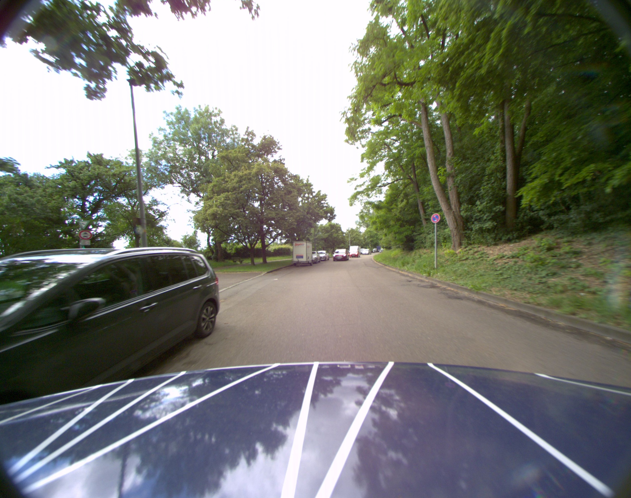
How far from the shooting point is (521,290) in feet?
19.3

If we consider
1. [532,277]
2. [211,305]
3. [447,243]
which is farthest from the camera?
[447,243]

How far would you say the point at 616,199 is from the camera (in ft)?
23.6

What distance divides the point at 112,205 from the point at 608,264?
37694 millimetres

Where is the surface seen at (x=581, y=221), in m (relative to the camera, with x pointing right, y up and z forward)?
(8.77, 1.01, 7.34)

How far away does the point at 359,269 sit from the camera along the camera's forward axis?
650 inches

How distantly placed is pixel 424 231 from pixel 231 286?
46.0ft

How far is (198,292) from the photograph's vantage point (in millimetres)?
3926

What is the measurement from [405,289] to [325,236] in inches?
1453

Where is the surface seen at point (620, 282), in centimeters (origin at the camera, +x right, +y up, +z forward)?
(644, -66, 471)

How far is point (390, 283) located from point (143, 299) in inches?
356

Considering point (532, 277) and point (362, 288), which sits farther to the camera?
point (362, 288)

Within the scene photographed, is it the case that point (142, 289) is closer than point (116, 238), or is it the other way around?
point (142, 289)

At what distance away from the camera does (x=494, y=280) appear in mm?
7102

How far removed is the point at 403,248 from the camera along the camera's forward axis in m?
23.7

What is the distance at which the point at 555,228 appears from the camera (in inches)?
314

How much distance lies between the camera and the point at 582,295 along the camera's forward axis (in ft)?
15.7

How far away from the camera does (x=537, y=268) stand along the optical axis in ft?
21.6

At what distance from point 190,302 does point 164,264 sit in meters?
0.71

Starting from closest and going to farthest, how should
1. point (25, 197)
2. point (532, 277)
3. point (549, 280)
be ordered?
point (549, 280) → point (532, 277) → point (25, 197)

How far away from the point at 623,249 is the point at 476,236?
4.97 meters

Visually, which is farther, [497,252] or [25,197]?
[25,197]

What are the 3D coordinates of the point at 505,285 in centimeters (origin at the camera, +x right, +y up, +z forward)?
(554, -101, 649)
